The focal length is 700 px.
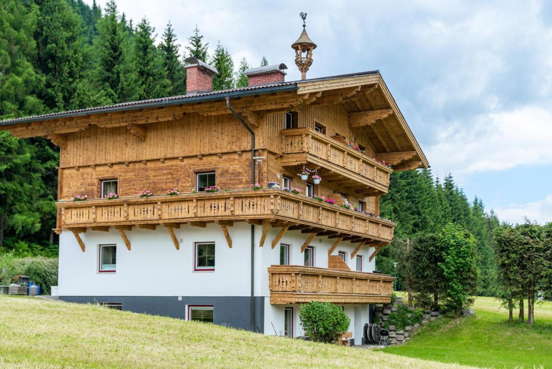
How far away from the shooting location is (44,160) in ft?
143

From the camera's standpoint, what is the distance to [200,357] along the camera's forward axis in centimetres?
1684

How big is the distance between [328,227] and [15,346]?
1449cm

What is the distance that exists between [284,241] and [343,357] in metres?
7.73

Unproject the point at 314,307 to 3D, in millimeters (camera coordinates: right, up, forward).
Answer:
(1348, -4284, 24484)

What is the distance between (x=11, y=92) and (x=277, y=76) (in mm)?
18452

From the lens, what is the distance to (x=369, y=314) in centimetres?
3447

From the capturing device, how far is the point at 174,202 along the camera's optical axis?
2548 cm

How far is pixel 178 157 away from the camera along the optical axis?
27.5 metres

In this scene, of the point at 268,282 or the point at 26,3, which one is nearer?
the point at 268,282

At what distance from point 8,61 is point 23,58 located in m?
1.27

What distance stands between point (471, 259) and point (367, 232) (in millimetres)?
6428

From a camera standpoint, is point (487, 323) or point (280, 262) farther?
point (487, 323)

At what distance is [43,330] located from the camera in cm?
1795

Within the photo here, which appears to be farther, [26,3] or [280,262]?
[26,3]

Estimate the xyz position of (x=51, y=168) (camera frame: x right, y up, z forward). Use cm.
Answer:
(-1424, 103, 4456)

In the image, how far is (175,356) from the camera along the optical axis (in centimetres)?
1662

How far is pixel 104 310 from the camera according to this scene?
23875 mm

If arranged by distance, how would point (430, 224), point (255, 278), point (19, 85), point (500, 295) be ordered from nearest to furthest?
point (255, 278) → point (500, 295) → point (19, 85) → point (430, 224)

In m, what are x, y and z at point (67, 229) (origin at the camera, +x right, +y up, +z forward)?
(-8.43, -1.80, 28.30)

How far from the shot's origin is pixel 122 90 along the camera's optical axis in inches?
1929

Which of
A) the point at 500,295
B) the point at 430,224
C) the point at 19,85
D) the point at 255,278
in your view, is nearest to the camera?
the point at 255,278

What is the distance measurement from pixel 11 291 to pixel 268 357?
15623 mm
